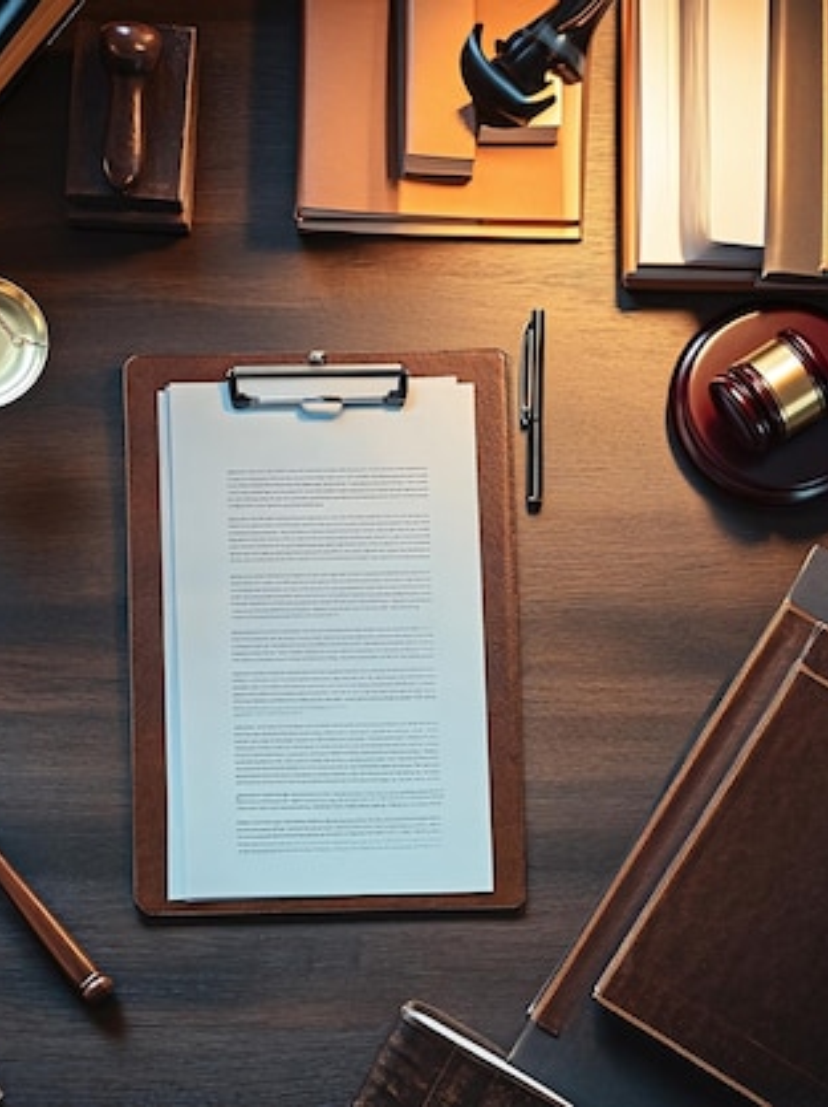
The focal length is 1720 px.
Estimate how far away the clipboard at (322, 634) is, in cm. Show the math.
Edge pixels: (315, 350), (315, 914)
Physical size across the line of sight ≈ 35.7 cm
Size in the image = 914 − 350 = 564 px
Depth = focal length × physical size / size in the image = 1720 × 35.7 / 564 = 108.9 cm
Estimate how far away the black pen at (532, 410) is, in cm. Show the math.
Edge pixels: (532, 310), (532, 514)
Physical size across the line of sight ≈ 13.3 cm
Size in the image = 514 − 310 = 204 px
Depth = focal length × physical size / size in the image = 1720 × 13.3 / 204 = 112.1 cm
